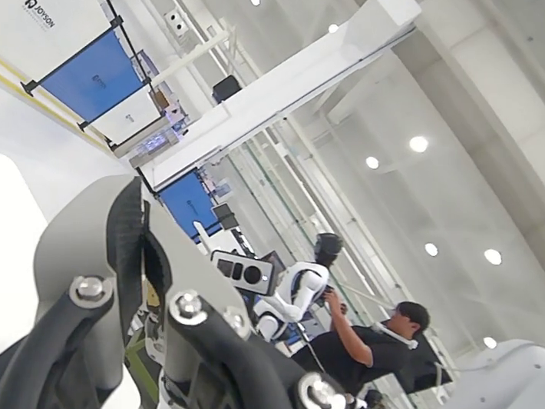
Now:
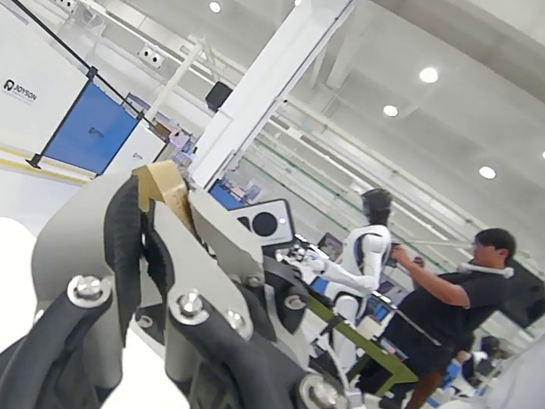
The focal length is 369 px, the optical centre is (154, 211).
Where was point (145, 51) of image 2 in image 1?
[173, 14]
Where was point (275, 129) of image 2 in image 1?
[265, 140]
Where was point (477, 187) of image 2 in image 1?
[417, 259]
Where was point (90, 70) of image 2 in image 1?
[115, 18]
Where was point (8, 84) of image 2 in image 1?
[31, 1]
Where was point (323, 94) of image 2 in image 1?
[320, 124]
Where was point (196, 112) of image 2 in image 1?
[200, 95]
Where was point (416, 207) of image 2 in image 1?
[358, 257]
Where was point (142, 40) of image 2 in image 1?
[174, 2]
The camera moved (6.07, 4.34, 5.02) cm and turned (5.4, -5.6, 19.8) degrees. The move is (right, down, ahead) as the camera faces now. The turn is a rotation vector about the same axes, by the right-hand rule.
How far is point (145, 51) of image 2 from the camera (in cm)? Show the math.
Same point in image 1: (173, 14)
Lens distortion: small
Corrected for the turn = (173, 14) rotated by (-5.4, 5.6, -19.8) degrees = (148, 55)
Parallax in y = 55 − 51 = 4 px, too small to triangulate
Estimated depth ≈ 673.7 cm
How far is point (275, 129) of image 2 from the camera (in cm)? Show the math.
Same point in image 1: (265, 140)
Lens distortion: small
Corrected for the turn = (265, 140) rotated by (-5.4, 5.6, -19.8) degrees = (277, 133)
Parallax in y = 133 − 129 = 4 px, too small to triangulate
Estimated depth ≈ 677.9 cm
